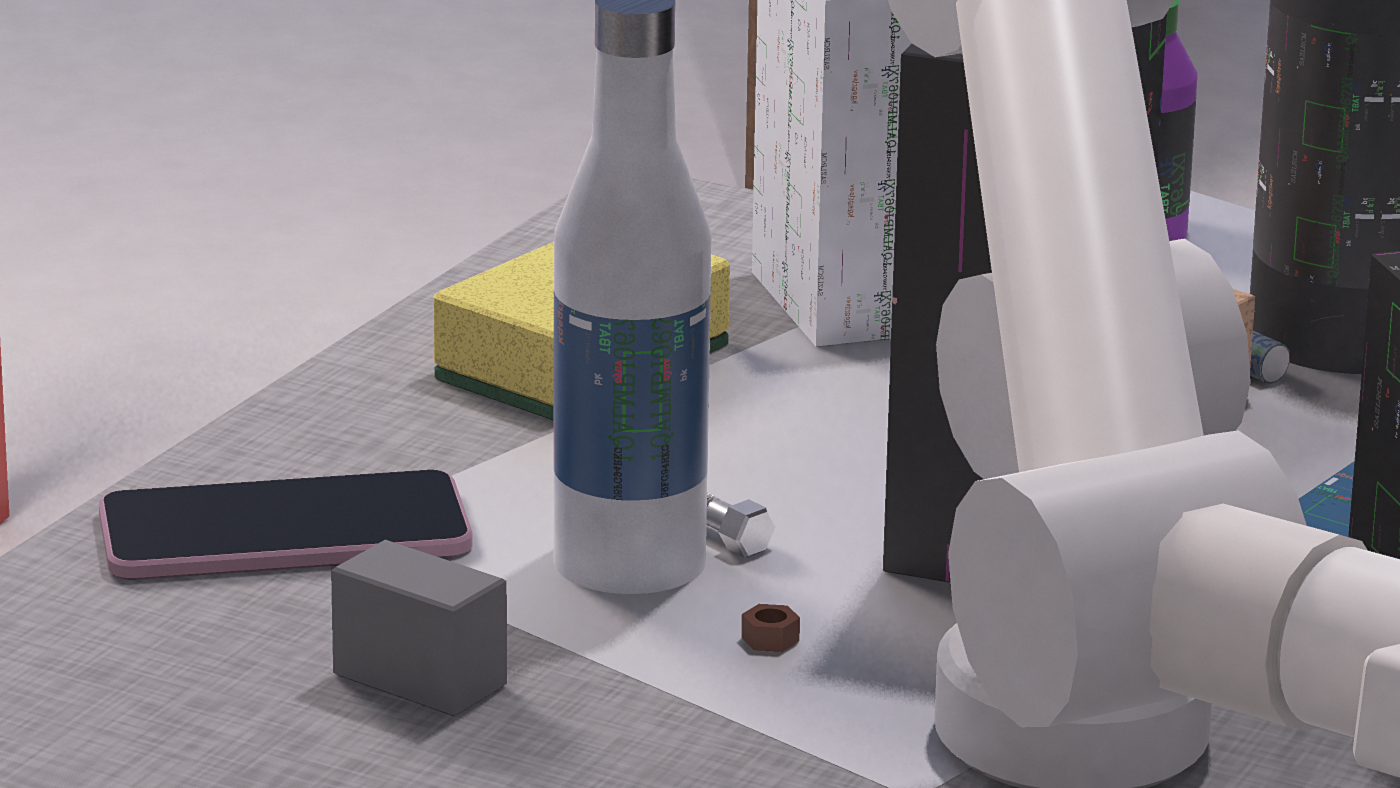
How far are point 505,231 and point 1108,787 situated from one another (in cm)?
224.7

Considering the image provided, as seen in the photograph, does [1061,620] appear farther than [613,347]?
No

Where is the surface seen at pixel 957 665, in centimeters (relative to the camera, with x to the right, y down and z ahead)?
(9.2, 9.7, 158.5)

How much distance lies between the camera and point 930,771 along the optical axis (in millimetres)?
1585

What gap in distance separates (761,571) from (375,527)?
0.153 metres

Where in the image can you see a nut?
(770, 627)

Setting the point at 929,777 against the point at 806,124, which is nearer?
the point at 929,777

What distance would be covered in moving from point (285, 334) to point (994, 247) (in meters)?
2.181

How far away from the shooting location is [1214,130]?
13.216 ft

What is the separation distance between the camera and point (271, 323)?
3580 mm

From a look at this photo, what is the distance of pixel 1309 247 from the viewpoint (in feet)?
6.252

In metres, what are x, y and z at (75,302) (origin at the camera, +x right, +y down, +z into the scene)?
(-0.510, -0.075, 3.614)

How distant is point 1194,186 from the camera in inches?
153.40

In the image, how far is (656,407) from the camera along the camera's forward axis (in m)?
1.683

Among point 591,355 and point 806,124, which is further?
point 806,124

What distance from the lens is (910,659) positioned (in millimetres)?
1665

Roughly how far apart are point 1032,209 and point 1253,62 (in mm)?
2838

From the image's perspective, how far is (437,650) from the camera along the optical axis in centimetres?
161.0

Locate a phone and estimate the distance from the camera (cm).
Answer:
(279, 523), 174.7 cm
